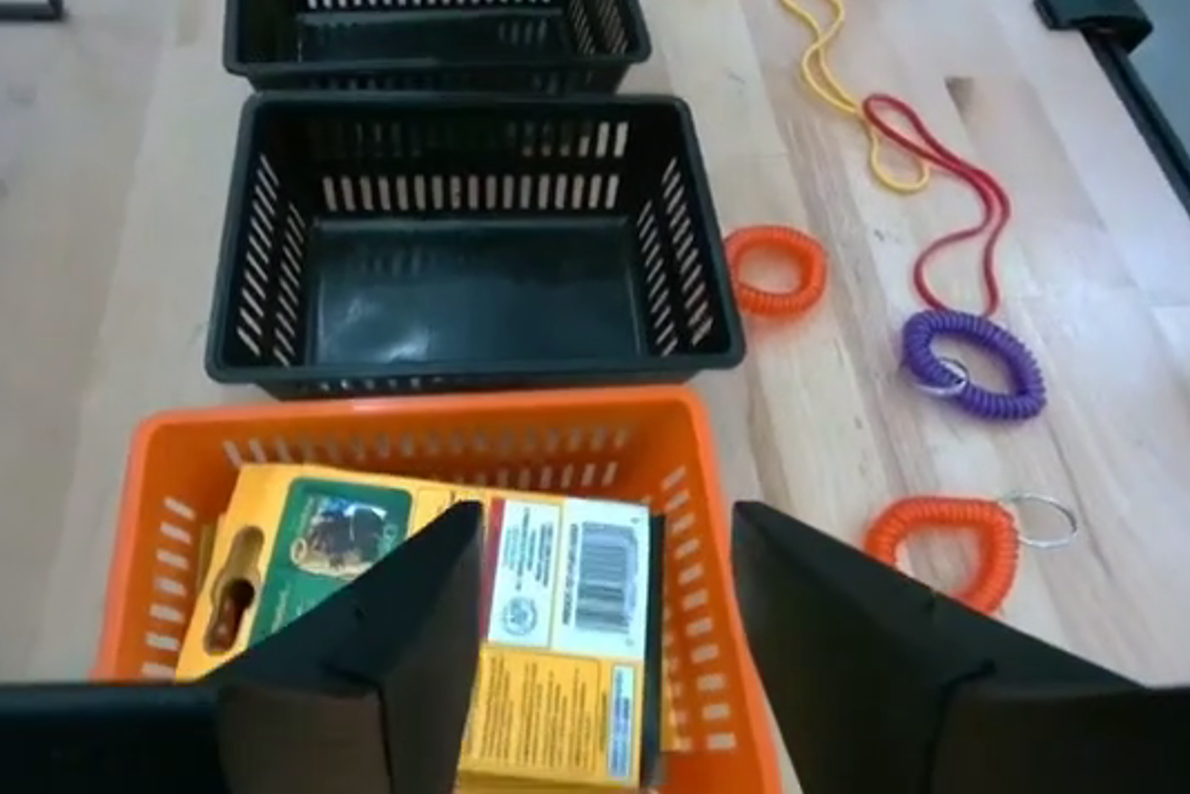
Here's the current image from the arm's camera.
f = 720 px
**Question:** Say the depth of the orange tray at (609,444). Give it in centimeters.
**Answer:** The orange tray at (609,444) sits about 21.2 cm away.

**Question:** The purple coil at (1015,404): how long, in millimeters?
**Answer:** It's 58 mm long.

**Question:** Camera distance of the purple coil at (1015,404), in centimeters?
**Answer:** It's roughly 26.6 cm from the lens.

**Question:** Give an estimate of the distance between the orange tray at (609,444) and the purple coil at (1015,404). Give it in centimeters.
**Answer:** The distance is about 16.6 cm.

